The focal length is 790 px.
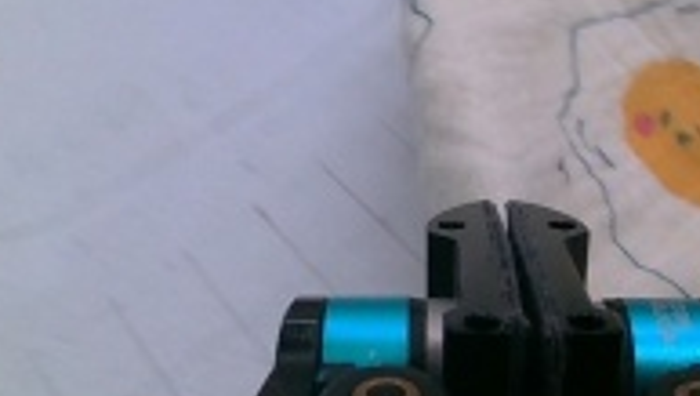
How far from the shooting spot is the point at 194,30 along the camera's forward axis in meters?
0.242

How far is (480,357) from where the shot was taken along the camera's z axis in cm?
7.7

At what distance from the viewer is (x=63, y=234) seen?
0.199 m

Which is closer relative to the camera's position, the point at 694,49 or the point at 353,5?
the point at 694,49

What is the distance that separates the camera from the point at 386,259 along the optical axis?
0.588ft

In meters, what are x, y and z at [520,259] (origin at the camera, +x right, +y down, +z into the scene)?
(0.021, 0.007, 0.094)

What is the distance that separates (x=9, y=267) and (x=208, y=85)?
7.1 cm

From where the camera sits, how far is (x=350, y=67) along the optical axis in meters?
0.222

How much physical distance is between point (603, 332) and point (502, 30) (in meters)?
0.110

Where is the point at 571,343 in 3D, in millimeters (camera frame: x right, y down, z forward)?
(21, 14, 74)

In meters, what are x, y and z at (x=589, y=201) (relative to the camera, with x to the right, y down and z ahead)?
(0.050, 0.001, 0.162)

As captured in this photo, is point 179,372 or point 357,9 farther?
point 357,9

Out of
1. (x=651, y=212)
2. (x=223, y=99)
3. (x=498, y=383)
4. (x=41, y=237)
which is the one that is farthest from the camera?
(x=223, y=99)

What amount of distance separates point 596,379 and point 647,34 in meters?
0.125

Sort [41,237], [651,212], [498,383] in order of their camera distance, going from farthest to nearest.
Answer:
[41,237] → [651,212] → [498,383]

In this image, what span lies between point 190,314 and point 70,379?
1.10 inches

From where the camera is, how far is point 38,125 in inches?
8.89

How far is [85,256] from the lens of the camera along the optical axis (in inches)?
7.64

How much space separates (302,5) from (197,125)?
0.176ft

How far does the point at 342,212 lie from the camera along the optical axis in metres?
0.190

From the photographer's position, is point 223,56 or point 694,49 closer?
point 694,49

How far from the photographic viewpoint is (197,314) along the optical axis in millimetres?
178
